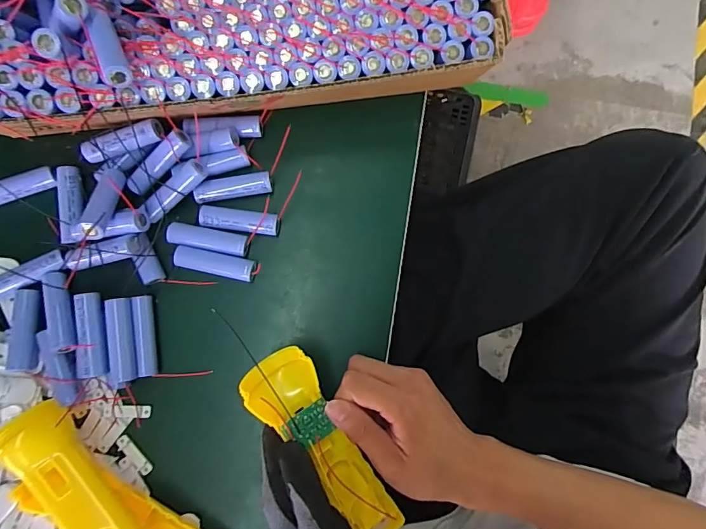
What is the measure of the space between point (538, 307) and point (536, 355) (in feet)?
0.380

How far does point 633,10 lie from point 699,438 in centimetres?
114.7

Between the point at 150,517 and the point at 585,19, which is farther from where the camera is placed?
the point at 585,19

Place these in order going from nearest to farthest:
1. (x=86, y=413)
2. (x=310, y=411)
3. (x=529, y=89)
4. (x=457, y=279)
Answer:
(x=310, y=411), (x=86, y=413), (x=457, y=279), (x=529, y=89)

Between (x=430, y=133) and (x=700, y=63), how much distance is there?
0.816 meters

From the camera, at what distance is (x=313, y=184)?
399 millimetres

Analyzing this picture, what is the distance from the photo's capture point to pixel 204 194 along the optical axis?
1.221 feet

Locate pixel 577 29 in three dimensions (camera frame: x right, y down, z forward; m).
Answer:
(0.616, -0.645, 1.197)

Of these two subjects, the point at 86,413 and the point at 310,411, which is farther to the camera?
the point at 86,413

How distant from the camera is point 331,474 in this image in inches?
12.47

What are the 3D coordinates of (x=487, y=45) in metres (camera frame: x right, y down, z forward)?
(0.102, -0.166, 0.330)

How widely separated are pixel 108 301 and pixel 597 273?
0.448 m

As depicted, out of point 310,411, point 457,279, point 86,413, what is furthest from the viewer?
point 457,279

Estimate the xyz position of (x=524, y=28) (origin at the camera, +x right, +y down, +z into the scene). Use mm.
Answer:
(459, -631, 1167)

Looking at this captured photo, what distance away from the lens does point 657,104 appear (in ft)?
3.870

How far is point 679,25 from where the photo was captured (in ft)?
3.955

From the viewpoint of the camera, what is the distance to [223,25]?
327mm

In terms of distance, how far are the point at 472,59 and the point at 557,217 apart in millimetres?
191

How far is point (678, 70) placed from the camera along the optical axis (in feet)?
3.905

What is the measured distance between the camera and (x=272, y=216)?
374mm

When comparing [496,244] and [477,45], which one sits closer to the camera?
[477,45]

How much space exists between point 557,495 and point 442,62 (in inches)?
13.22

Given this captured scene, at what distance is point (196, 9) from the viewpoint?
324mm
